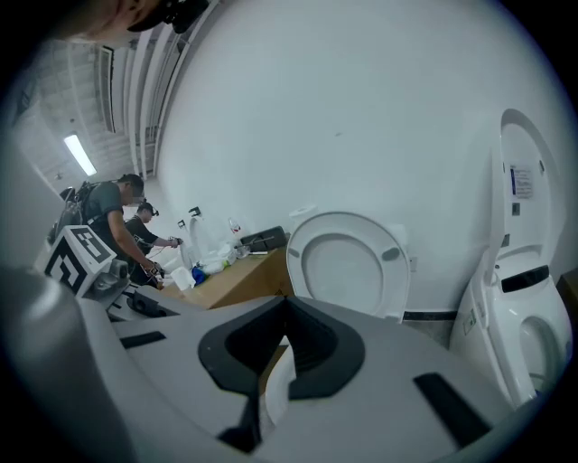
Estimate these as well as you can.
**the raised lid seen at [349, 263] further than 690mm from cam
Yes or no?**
No

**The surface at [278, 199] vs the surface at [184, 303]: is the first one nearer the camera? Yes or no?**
No

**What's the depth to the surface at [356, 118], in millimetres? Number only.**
395

